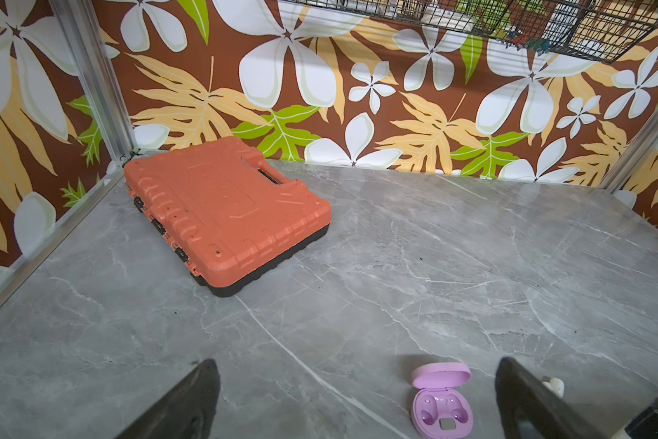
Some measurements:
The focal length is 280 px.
Work out how far left or right the orange tool case at (235,216) is from the claw.
Left 15.5 cm.

Please state the horizontal and vertical adjustment that aligns the gripper's axis with the pink case at (438,402).
Right 8.2 cm, then down 18.1 cm.

Approach-axis distance from fingertips to the orange tool case at (235,216), please.
26.9 cm.

I want to know how far the pink case at (438,402) is from the camera.
26.8 cm.

